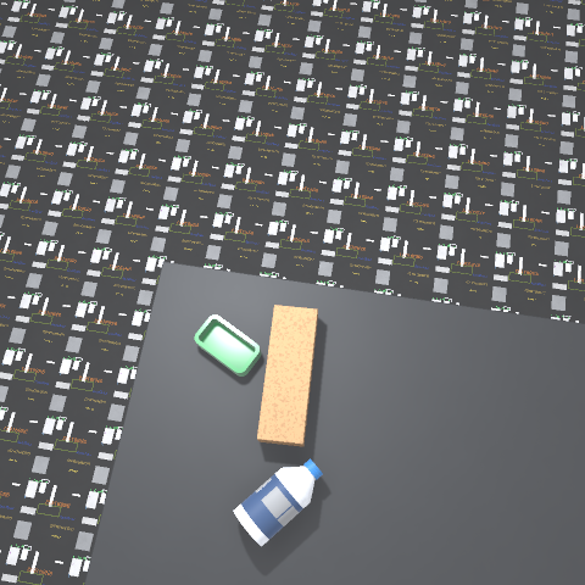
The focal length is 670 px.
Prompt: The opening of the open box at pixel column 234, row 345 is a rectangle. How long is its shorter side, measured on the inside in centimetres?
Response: 4

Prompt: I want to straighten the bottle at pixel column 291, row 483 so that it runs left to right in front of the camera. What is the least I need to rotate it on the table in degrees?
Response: 40

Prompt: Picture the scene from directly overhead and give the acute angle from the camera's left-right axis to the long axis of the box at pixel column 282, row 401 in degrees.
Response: 83

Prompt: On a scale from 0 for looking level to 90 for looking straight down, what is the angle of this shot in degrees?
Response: 72

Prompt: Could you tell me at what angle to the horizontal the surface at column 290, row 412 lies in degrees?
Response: 0

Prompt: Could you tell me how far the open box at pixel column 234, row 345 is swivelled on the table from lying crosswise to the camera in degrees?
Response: 37

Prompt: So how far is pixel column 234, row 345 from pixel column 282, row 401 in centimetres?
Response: 13

